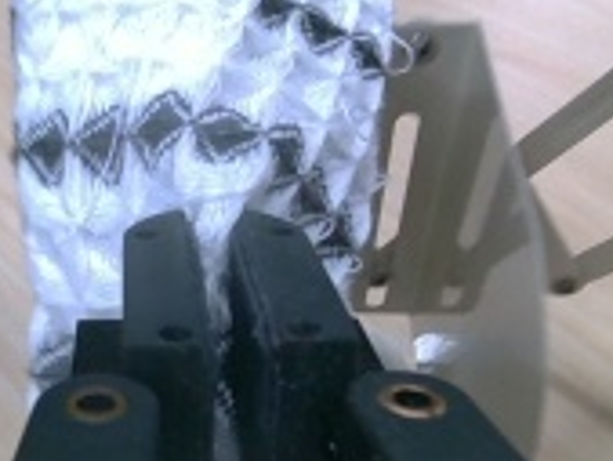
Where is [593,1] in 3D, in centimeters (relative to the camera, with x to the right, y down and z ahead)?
(14.8, -12.2, 46.0)

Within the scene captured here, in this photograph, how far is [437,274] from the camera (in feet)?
0.876

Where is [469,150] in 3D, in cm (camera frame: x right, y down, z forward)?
(4.2, -2.2, 22.6)

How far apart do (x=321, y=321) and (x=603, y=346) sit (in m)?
0.274

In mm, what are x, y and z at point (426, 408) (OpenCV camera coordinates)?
(10, 16, 75)

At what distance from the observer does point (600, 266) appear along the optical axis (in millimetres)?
283

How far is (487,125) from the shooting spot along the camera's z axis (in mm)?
214

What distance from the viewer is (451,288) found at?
25.4 cm

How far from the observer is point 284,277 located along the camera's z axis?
91 millimetres

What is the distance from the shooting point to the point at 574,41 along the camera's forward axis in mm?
439

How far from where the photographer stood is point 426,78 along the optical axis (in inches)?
8.54

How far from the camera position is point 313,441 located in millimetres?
79

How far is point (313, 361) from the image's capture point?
0.079 metres
